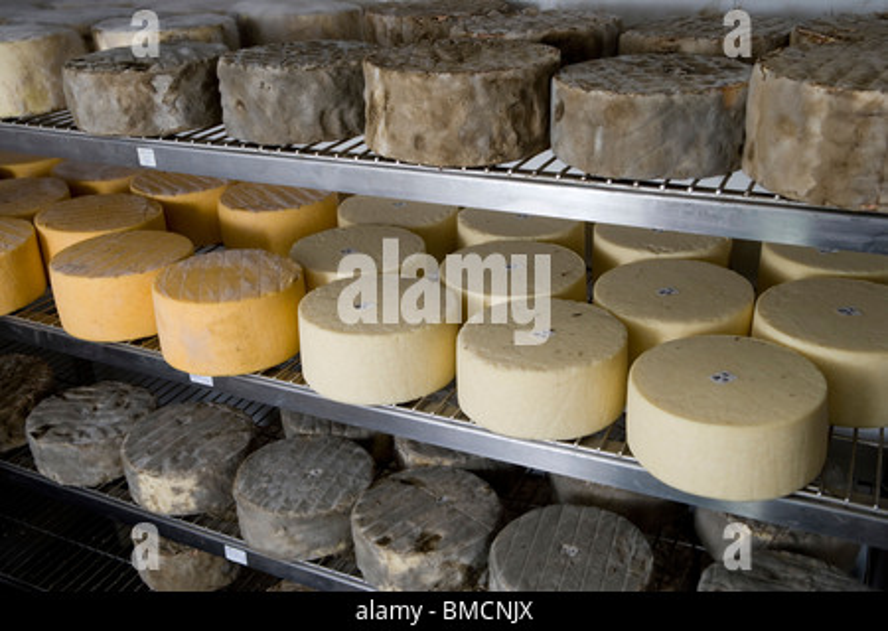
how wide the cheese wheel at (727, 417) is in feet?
~0.7 feet.
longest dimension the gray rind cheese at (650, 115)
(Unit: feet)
~0.6 feet.
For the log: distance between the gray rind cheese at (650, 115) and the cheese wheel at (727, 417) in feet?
~1.0 feet.
